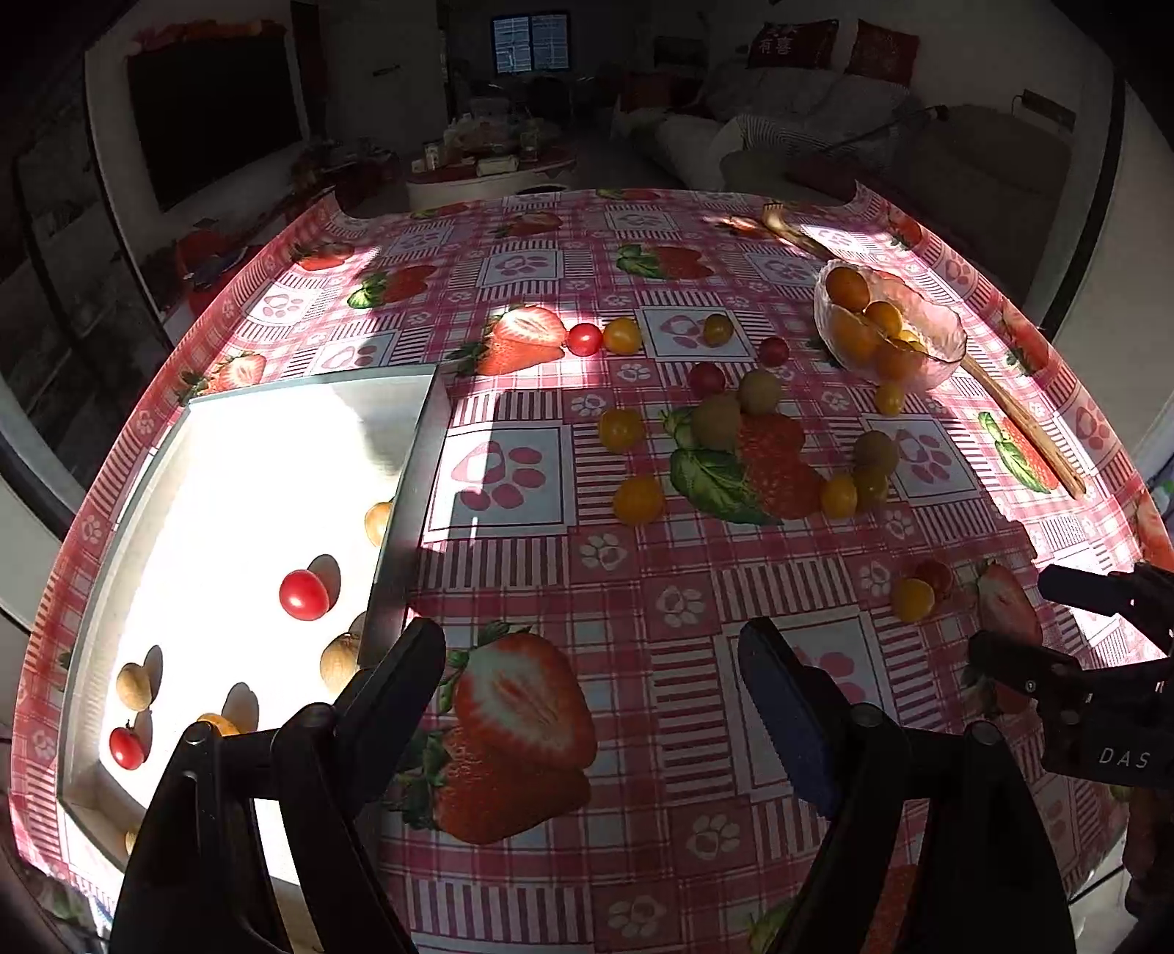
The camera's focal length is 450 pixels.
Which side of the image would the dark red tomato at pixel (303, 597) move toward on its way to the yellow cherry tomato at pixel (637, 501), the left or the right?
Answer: Right
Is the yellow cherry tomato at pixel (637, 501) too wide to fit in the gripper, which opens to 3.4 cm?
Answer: No
